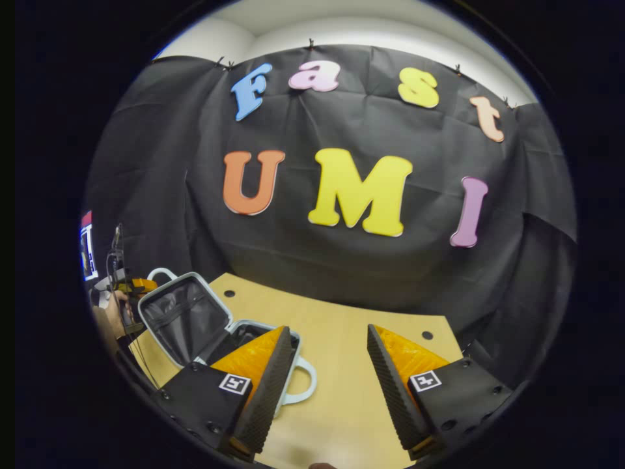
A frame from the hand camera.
The point at (x=456, y=261) appears at a camera distance of 26.6 inches.
Judging by eye, the point at (x=391, y=87) is 22.7 inches from the camera.
The distance from the camera to the point at (x=488, y=297) comes out to 26.6 inches.
With the point at (x=420, y=111) set to zero depth, the point at (x=208, y=149) sits at 15.3 inches.
The point at (x=370, y=165) is at a depth of 26.6 inches.
The estimated depth of the point at (x=360, y=99) from the camera is 24.8 inches.
